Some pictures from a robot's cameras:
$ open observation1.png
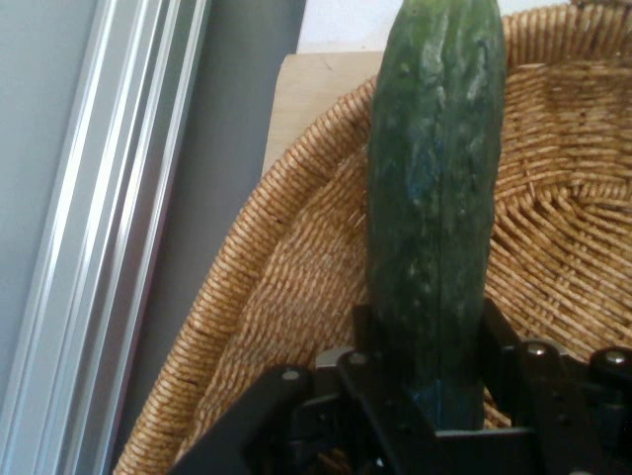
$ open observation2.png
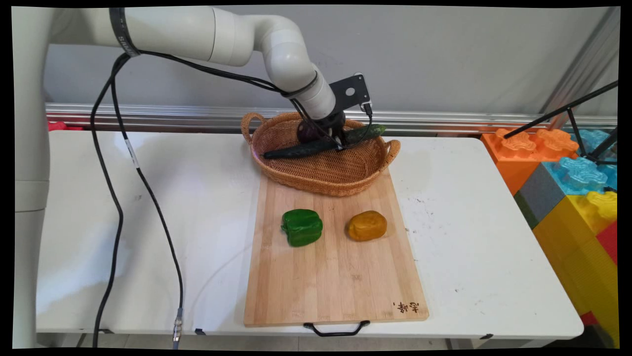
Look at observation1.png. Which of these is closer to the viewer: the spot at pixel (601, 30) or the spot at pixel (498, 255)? the spot at pixel (601, 30)
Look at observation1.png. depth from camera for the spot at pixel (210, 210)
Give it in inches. 19.8in
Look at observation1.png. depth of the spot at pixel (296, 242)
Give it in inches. 9.3in
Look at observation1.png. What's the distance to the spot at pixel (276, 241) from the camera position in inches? 9.1in
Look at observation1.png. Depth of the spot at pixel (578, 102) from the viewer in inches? 8.6in
